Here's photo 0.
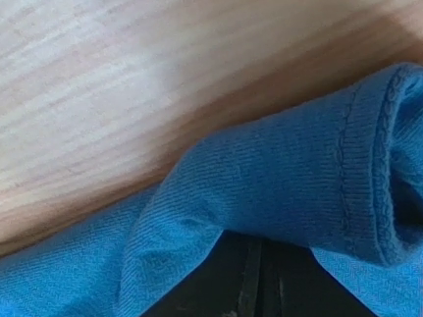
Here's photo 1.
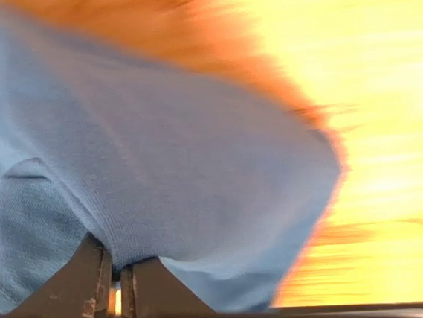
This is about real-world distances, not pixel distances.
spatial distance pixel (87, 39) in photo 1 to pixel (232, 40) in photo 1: 0.10 metres
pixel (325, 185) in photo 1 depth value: 0.35 metres
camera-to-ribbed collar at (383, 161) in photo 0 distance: 0.10 metres
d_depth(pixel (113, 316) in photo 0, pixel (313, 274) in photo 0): 0.07 metres
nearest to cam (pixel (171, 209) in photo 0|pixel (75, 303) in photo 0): Pixel (171, 209) in photo 0
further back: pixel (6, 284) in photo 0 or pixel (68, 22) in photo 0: Pixel (6, 284) in photo 0
